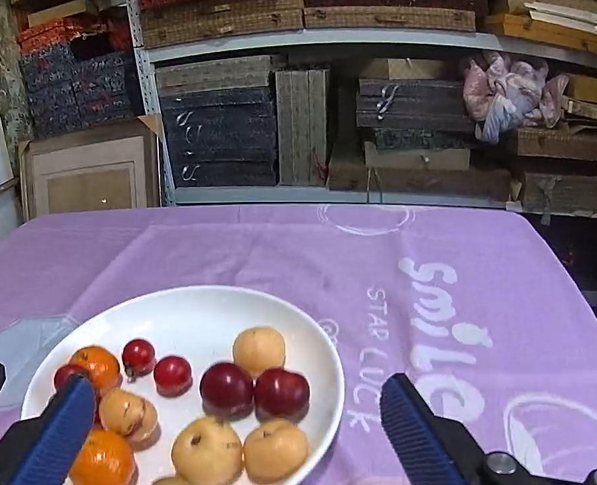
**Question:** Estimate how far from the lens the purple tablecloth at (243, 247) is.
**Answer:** ~55.1 cm

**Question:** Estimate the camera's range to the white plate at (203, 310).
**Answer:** ~38.8 cm

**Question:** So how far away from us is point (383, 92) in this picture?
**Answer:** ~120.3 cm

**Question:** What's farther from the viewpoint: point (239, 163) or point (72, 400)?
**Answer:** point (239, 163)

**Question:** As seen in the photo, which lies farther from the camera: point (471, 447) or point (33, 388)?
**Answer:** point (33, 388)

